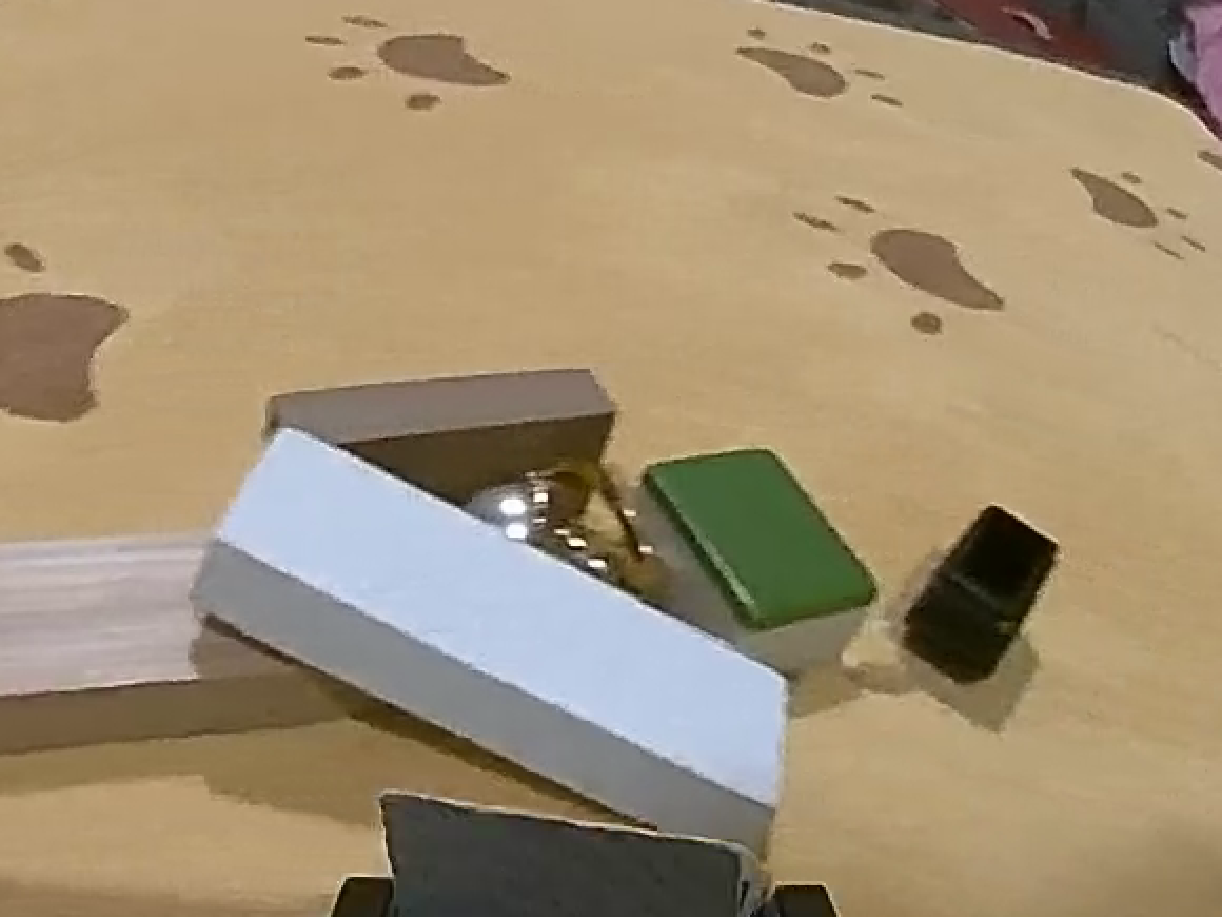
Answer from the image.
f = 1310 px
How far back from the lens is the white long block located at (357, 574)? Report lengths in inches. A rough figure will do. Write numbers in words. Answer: seven inches
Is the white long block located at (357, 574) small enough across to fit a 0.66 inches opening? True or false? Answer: false
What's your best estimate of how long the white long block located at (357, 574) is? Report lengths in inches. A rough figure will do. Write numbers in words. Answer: four inches
